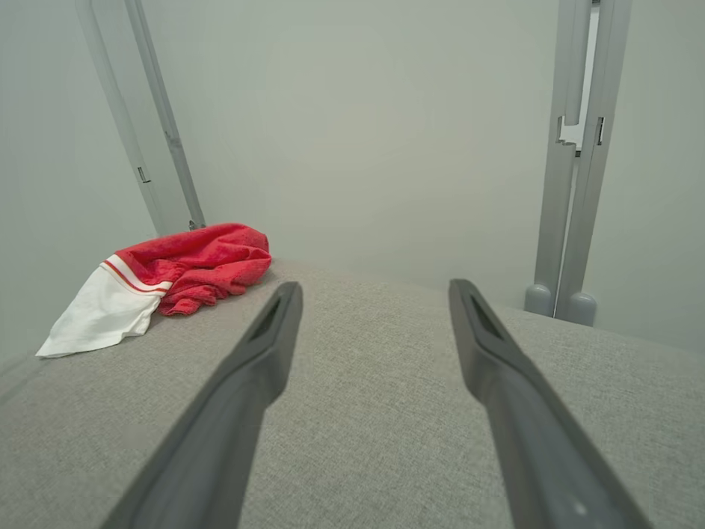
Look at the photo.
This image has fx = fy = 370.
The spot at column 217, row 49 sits 33.2 in from the camera.
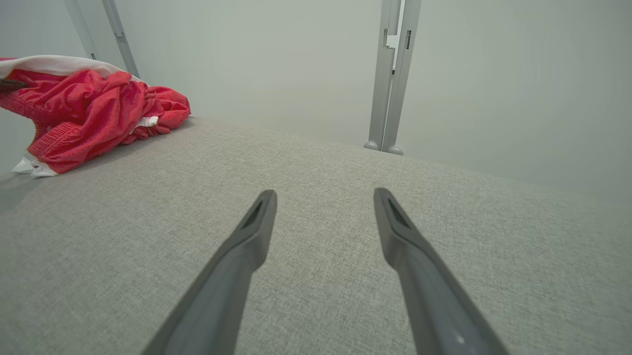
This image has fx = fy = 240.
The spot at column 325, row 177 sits 10.7 in from the camera.
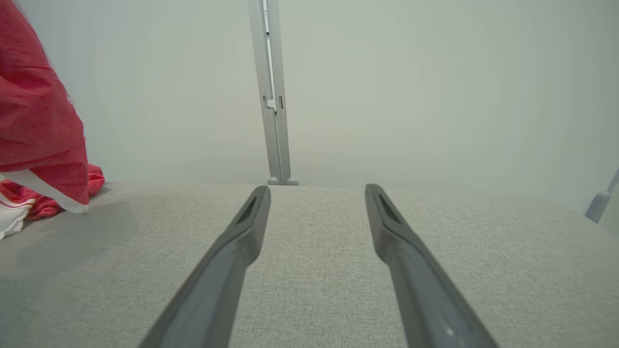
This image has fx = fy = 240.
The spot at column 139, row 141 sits 32.8 in from the camera.
